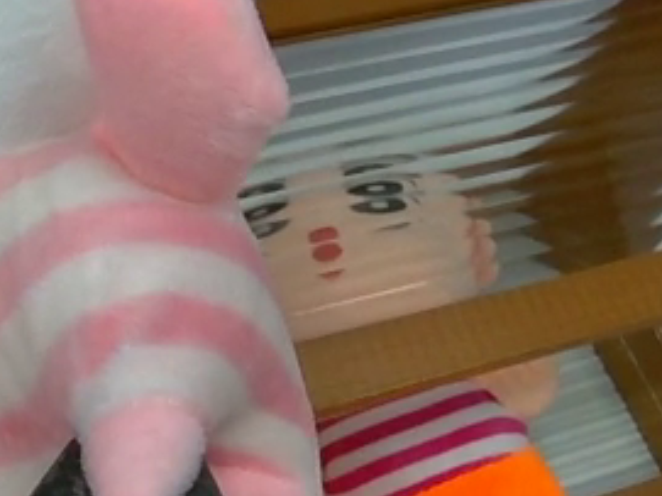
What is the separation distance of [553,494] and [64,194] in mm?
235

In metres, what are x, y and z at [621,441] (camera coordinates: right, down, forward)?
(0.126, 0.086, 0.437)

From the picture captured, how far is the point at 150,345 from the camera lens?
0.130 m

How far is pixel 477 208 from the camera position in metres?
0.359

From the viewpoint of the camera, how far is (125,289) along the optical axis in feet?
0.435

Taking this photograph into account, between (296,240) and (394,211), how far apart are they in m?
0.038

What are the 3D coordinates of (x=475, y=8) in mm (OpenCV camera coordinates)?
(48, -81, 351)

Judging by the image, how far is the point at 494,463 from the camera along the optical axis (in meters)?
0.320

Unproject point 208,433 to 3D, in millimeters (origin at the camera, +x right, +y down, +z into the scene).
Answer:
(-17, 27, 134)

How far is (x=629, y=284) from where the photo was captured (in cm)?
29.2

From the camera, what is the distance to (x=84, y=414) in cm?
12.4

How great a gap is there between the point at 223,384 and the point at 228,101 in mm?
40

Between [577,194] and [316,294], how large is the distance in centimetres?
10.6

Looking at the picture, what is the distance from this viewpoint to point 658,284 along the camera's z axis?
0.965 ft

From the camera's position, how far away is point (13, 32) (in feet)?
0.474

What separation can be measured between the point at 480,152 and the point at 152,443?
0.861 feet

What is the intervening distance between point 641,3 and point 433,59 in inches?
3.22

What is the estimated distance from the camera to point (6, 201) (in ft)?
0.467
